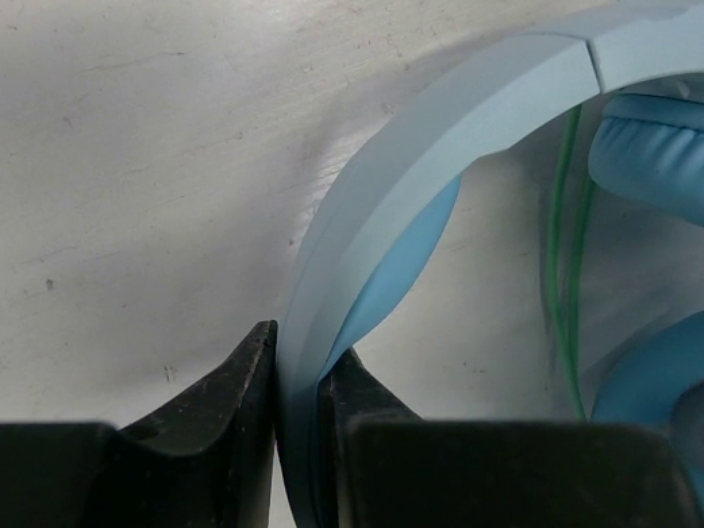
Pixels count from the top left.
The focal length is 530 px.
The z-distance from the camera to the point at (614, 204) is 19cm.
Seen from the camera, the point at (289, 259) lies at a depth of 16cm.
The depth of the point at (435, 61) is 15cm.
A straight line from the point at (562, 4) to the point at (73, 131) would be 14cm long.
